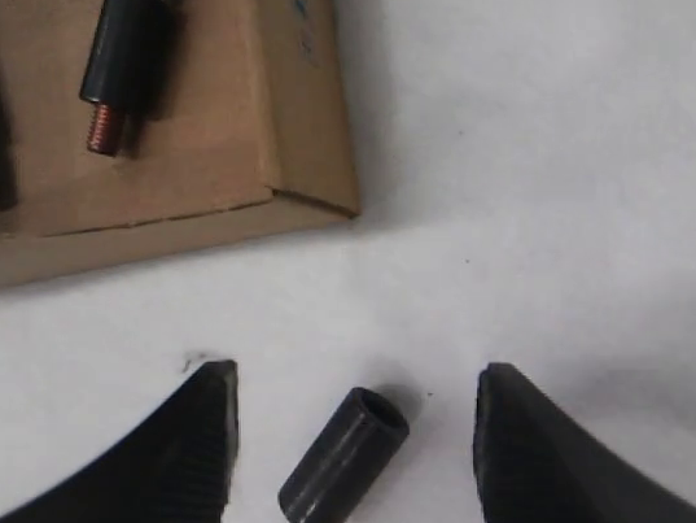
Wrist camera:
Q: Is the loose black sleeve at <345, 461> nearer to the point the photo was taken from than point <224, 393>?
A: nope
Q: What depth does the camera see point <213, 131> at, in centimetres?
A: 17.7 centimetres
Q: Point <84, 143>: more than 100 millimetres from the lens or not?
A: yep
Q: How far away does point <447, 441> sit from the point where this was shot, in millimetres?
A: 154 millimetres
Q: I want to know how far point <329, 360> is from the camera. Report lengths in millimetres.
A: 164 millimetres
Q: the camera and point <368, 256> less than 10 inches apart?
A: yep
